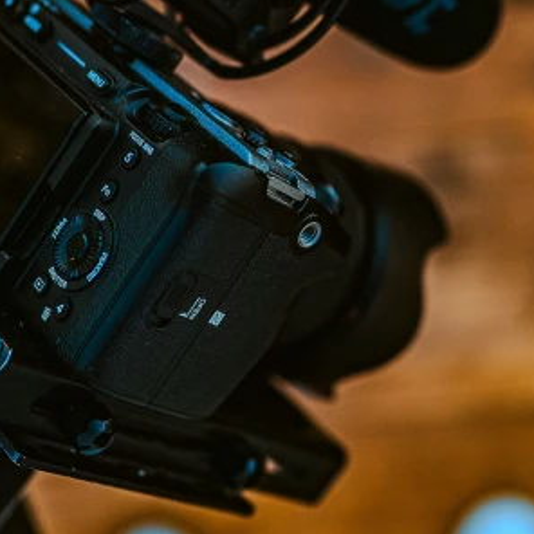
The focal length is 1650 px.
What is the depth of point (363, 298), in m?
0.683
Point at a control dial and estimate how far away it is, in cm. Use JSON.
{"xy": [80, 248], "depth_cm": 57.9}
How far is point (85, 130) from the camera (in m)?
0.578
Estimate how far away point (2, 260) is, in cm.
59.5
